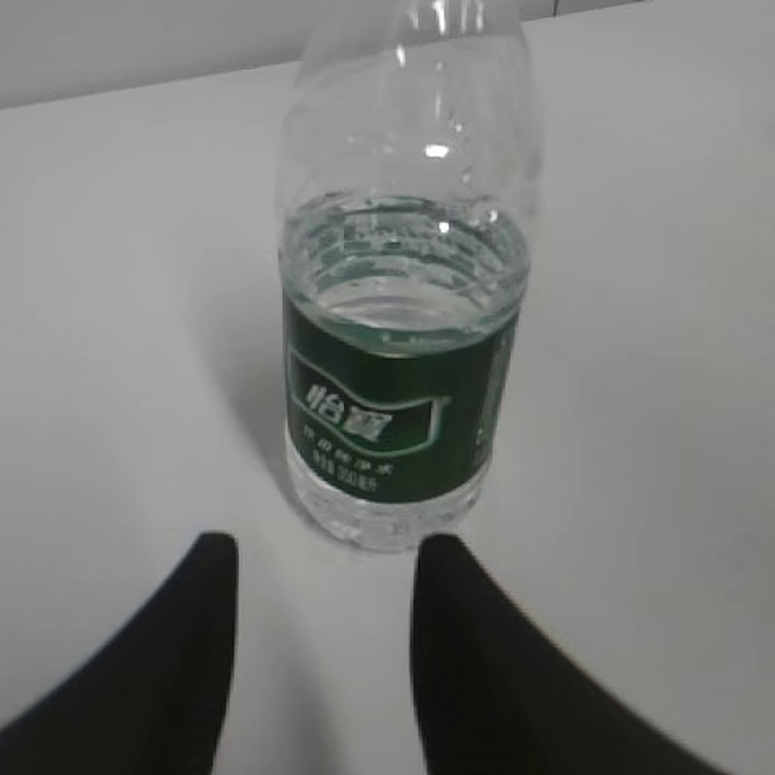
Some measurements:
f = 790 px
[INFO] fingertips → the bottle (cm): 30.8
